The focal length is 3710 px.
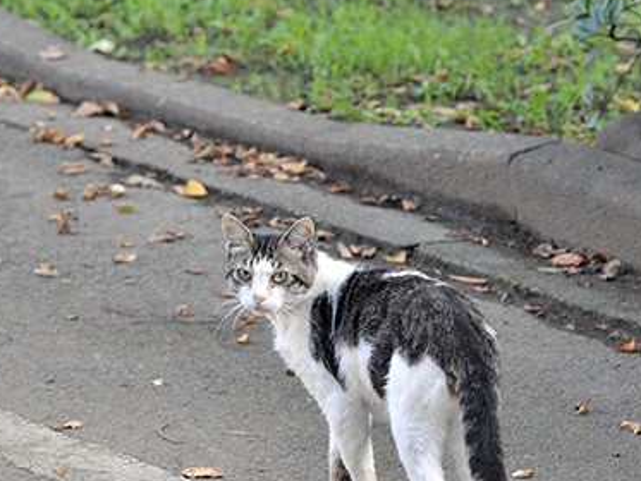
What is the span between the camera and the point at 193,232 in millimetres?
14645

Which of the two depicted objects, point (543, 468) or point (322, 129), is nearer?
point (543, 468)

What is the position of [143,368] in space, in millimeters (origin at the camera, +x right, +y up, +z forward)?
(-583, -421, 12205)

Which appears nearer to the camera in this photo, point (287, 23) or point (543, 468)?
point (543, 468)

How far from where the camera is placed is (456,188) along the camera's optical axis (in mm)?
14975

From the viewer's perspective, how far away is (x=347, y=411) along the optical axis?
32.9ft

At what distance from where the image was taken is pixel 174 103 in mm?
17061

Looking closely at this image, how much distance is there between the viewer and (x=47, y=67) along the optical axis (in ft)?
59.4

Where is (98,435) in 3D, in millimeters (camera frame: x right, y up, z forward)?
(-666, -586, 11133)

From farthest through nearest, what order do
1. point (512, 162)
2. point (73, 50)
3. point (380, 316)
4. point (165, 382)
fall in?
point (73, 50), point (512, 162), point (165, 382), point (380, 316)

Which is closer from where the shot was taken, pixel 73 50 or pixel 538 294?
pixel 538 294

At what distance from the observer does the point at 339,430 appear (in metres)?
10.0

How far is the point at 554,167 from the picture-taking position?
14.3 metres

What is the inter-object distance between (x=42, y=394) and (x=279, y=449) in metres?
1.07

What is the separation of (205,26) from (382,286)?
29.8ft

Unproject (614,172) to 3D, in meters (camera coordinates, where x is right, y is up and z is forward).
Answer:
(1.11, 0.26, 14.03)

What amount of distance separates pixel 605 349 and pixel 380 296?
2.56 metres

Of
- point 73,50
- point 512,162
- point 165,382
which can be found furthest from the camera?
point 73,50

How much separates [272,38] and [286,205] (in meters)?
3.52

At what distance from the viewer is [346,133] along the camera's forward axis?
52.2 feet

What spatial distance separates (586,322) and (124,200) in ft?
10.1

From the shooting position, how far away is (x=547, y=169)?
14.3 m

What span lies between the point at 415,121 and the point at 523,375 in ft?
13.9
